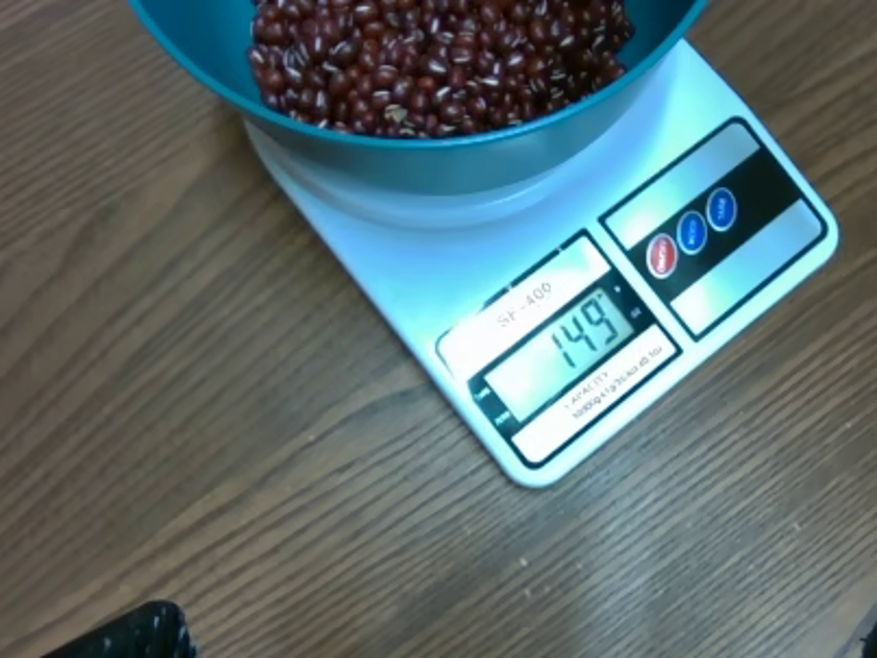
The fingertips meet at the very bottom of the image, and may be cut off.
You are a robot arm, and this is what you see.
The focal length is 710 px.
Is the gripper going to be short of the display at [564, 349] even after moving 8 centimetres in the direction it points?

Yes.

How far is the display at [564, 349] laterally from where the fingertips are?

0.8 centimetres to the right.

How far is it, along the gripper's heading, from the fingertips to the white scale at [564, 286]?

16.7 centimetres.

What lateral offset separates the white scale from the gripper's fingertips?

0.9 centimetres to the right.

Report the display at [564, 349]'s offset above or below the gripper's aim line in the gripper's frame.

2.1 centimetres down.

